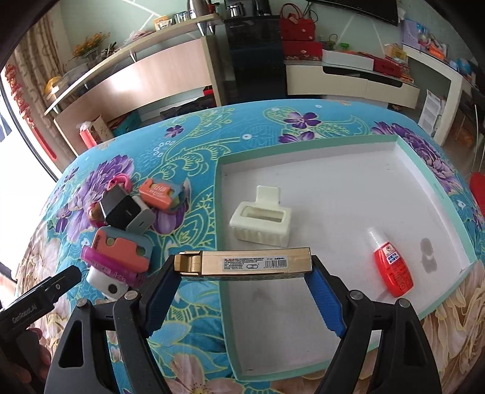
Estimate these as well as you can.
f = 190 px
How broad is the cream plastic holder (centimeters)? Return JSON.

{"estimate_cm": 5.1}

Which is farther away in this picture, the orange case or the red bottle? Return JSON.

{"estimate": "orange case"}

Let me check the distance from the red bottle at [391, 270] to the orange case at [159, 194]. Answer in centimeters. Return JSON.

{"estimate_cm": 26.8}

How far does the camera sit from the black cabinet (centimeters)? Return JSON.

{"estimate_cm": 85.9}

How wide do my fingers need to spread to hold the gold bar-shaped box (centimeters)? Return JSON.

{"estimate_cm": 1.4}

